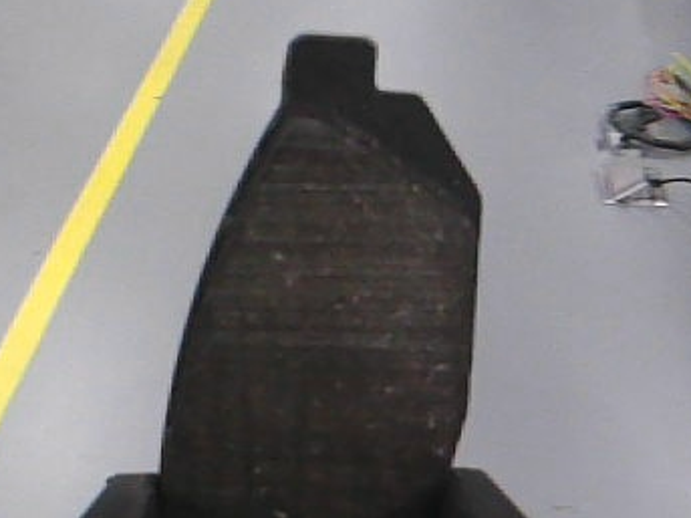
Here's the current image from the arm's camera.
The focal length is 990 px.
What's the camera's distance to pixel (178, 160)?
Around 191.4 cm
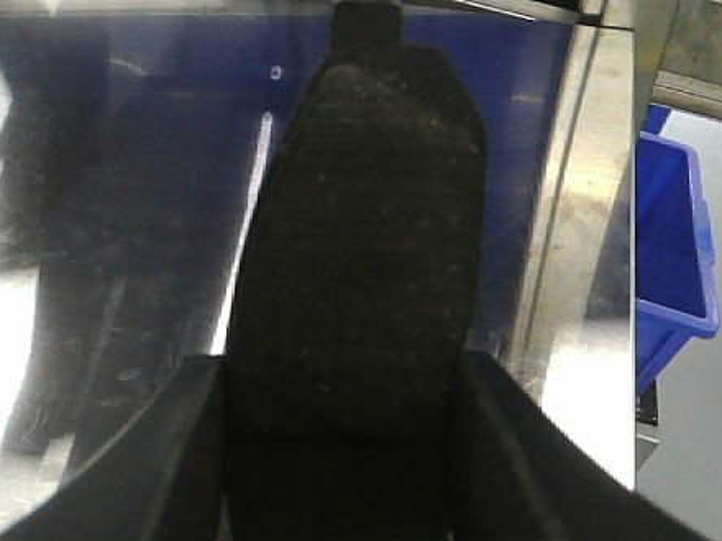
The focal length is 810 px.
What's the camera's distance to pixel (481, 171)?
Around 11.6 cm
